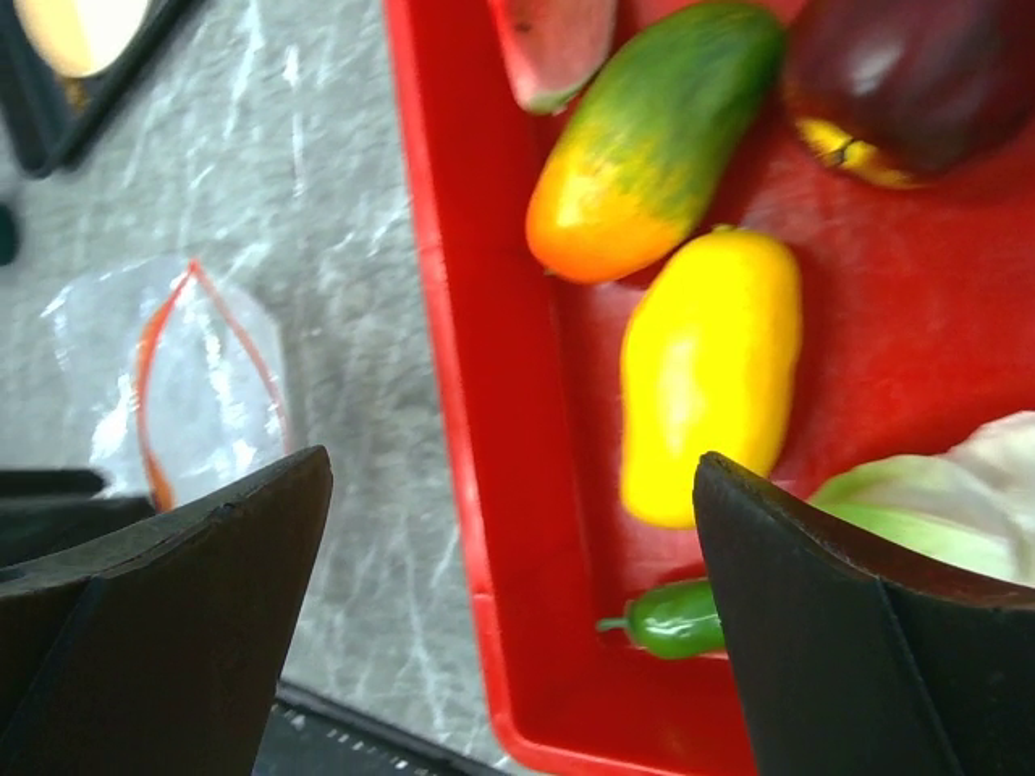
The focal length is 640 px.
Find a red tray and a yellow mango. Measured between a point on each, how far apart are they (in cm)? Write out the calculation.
Red tray: pixel (917, 275), depth ≈ 23.6 cm
Yellow mango: pixel (713, 332), depth ≈ 22.4 cm
Gap in the image plane ≈ 8.4 cm
Depth gap = 23.6 − 22.4 = 1.2 cm
Straight-line distance = √(gap in the image plane² + depth gap²) = √(8.4² + 1.2²) = 8.5 cm
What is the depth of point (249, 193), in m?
0.419
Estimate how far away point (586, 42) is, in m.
0.252
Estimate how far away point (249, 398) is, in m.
0.443
